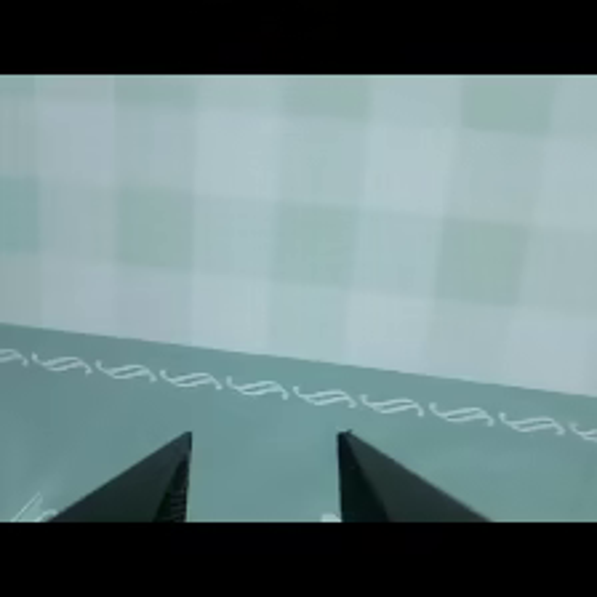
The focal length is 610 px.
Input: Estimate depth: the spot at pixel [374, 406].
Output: Around 33.1 centimetres.
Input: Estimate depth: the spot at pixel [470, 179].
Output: Around 29.5 centimetres.
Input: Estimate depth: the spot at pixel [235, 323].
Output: Around 32.7 centimetres.
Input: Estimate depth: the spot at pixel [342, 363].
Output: Around 32.7 centimetres.
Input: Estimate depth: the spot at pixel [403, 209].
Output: Around 30.2 centimetres.
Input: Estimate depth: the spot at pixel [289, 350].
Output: Around 32.8 centimetres.
